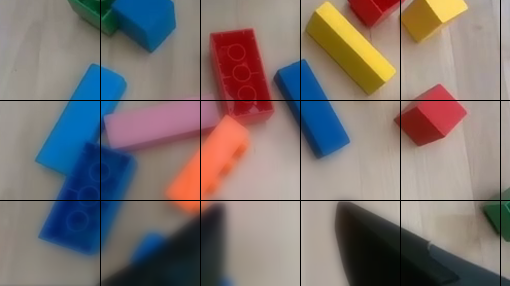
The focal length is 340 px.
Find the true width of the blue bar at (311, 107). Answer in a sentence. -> It's about 0.028m across.
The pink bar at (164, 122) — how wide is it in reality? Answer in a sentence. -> I'd estimate 0.026m.
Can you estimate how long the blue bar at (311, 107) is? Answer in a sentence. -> I'd guess 0.072m.
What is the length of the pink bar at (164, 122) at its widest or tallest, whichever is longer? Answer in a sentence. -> I'd put the pink bar at (164, 122) at 0.075m.
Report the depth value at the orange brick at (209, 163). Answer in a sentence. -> It's roughly 0.206m from the lens.
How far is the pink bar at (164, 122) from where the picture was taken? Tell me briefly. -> Estimated at 0.225m.
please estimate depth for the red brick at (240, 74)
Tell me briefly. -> Close to 0.235m.
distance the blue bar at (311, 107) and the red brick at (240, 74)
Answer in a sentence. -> The distance is about 0.056m.
